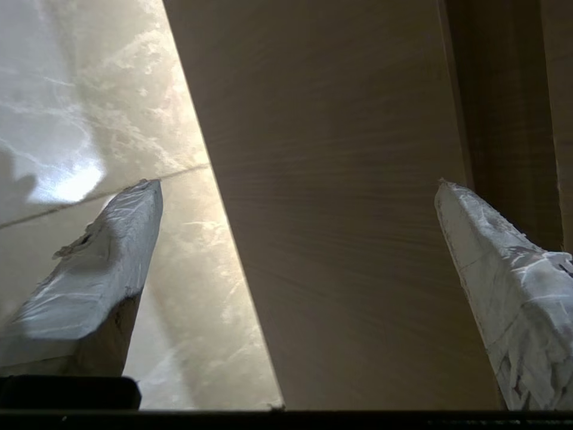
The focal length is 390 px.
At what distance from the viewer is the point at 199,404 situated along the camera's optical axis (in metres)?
0.472

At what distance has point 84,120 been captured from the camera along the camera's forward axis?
0.385 m

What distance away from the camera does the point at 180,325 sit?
44.2 cm

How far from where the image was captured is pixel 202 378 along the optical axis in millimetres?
464

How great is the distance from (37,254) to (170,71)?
0.778ft

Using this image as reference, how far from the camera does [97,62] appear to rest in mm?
391

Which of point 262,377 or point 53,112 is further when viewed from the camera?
point 262,377

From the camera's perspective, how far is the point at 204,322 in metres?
0.457

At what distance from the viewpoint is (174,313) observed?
0.437 m

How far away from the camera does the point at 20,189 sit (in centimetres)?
35.8

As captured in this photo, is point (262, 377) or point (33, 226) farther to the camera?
point (262, 377)

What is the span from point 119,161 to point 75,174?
44mm

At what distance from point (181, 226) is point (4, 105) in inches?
8.07

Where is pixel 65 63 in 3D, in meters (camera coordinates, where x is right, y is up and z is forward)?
(-0.220, 0.152, 0.377)

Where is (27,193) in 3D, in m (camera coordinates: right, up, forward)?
(-0.249, 0.021, 0.360)

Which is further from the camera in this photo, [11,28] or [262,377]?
[262,377]

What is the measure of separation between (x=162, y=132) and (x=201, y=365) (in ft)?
0.911

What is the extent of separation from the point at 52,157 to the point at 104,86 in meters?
0.091

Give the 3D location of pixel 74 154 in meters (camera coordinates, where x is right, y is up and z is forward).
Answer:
(-0.213, 0.061, 0.380)

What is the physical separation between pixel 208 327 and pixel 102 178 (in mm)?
210

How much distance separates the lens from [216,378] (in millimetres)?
475
